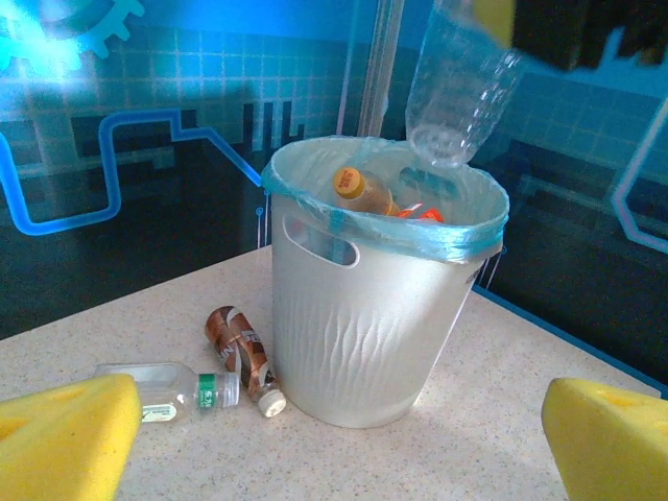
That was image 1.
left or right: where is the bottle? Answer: Left.
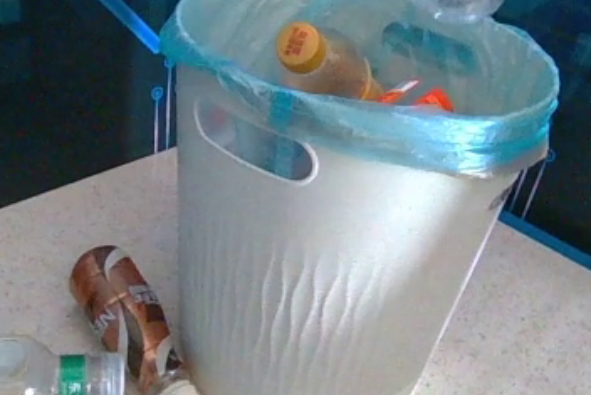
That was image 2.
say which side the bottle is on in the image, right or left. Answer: Left.
